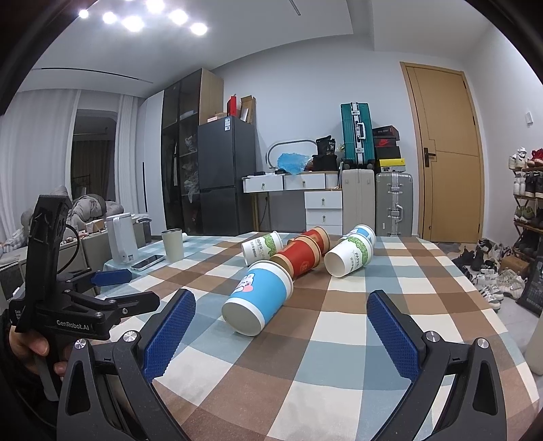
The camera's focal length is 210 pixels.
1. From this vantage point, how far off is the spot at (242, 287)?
9.5in
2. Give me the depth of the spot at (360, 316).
10.0in
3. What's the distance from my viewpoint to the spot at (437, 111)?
62.9in
